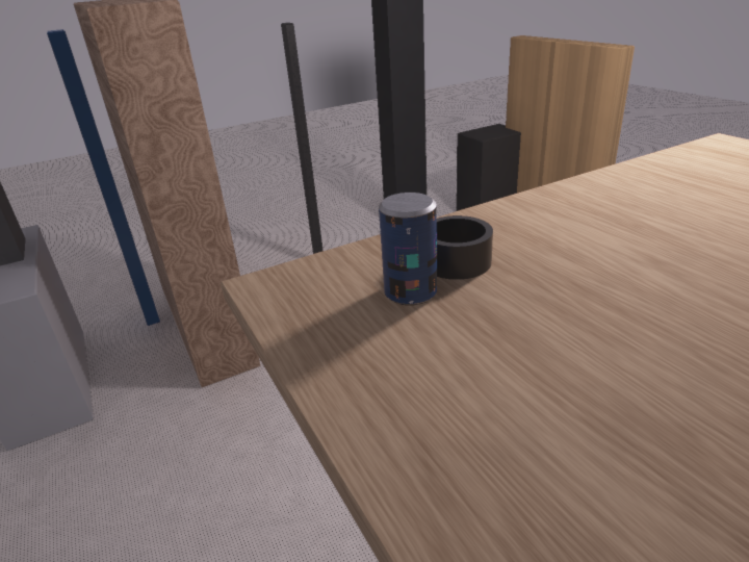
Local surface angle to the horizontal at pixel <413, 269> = 90 degrees
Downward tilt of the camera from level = 30 degrees
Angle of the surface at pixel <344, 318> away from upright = 90 degrees
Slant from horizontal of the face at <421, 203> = 1 degree
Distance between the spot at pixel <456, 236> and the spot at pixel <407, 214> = 19 centimetres
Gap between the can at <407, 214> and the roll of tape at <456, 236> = 2 centimetres
